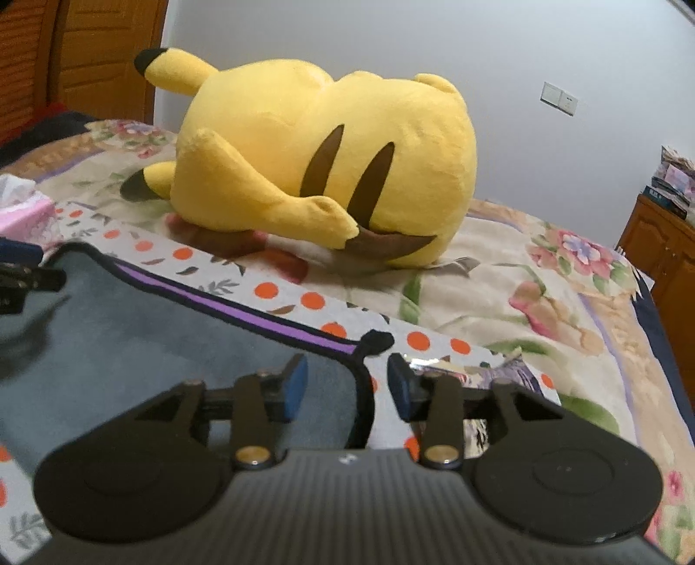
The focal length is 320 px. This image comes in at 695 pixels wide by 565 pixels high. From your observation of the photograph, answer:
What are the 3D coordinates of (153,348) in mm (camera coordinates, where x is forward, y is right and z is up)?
(179, -127, -41)

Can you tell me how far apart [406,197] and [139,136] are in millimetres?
678

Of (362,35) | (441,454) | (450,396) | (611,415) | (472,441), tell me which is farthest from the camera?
(362,35)

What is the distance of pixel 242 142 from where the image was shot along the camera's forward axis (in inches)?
11.75

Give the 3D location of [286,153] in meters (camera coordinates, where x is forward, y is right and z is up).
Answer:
(0.311, -0.065, 0.136)

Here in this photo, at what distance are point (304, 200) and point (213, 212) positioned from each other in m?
0.094

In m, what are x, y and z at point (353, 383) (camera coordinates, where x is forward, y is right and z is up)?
(0.192, 0.003, -0.061)

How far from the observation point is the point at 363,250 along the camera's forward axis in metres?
0.325

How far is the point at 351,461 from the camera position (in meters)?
0.054

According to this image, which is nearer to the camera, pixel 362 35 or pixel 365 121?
pixel 365 121

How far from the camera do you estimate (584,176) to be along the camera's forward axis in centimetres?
109.1

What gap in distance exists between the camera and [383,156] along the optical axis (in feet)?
0.955

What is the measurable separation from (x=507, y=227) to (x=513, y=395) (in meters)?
0.566

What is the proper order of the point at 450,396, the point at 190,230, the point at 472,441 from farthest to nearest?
the point at 190,230
the point at 472,441
the point at 450,396

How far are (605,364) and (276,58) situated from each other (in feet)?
5.050

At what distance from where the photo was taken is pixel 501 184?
1236 millimetres

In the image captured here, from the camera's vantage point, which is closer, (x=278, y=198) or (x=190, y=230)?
(x=278, y=198)

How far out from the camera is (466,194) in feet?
1.027

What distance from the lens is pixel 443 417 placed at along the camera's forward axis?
0.069 m

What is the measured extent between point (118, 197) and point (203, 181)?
25.8cm

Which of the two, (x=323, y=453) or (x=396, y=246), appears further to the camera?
(x=396, y=246)

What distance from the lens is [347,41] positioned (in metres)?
1.062

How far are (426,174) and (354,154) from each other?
0.240ft
